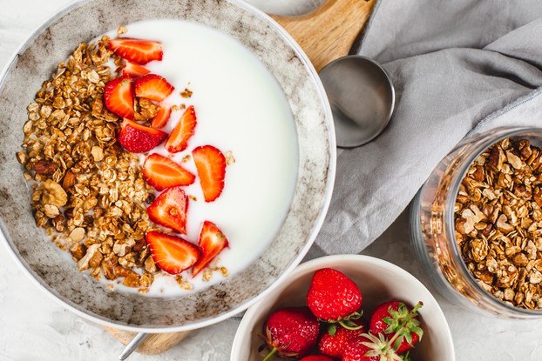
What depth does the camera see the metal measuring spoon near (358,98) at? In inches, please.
18.6 inches.
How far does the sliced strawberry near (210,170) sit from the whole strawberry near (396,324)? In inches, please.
5.1 inches.
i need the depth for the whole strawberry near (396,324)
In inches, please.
16.5 inches.
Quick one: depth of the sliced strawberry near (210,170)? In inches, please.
17.5 inches.
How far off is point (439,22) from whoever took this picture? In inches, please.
18.9 inches.
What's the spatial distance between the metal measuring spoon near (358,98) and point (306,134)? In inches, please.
1.7 inches.
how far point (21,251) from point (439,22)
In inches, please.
11.1 inches.
